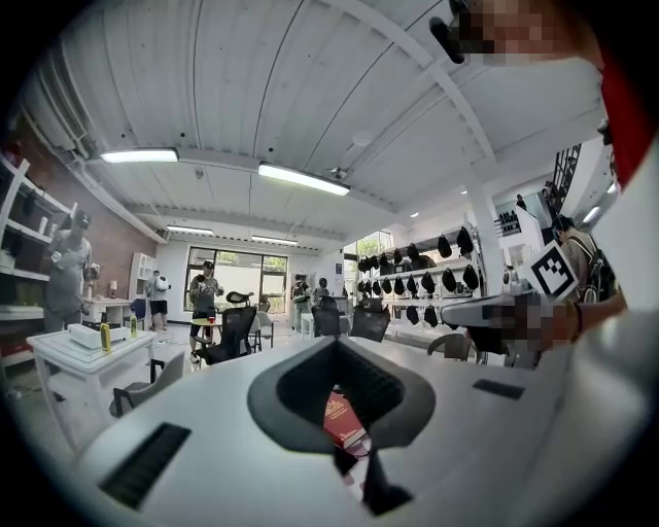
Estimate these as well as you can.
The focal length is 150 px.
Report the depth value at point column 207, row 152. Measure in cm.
140.0 cm

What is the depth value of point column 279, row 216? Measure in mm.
3344 mm

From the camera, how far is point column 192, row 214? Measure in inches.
105.9 in

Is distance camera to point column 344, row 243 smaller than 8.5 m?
yes

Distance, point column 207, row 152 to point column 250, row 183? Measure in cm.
85.0 cm

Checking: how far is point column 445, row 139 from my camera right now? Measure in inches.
52.6 in

